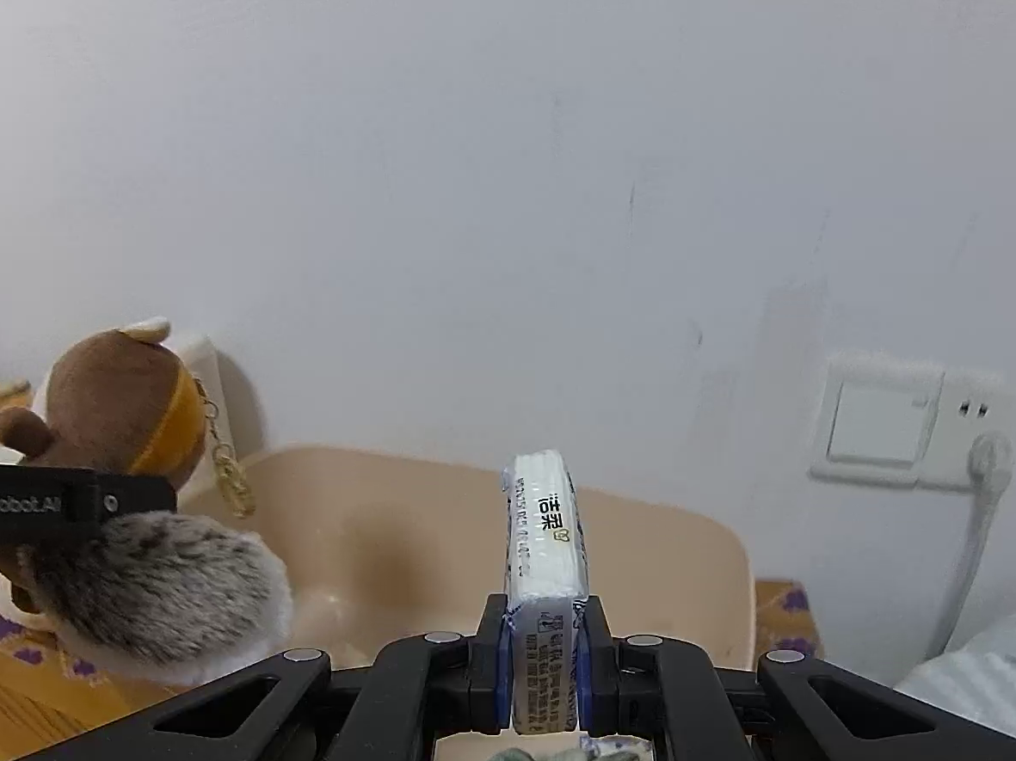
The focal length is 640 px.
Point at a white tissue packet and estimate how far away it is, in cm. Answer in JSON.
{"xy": [546, 561], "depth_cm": 12.2}
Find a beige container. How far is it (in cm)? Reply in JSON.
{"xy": [388, 545], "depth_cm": 40.5}
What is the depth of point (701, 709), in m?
0.075
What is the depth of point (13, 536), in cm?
13.3
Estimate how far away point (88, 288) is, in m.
0.430
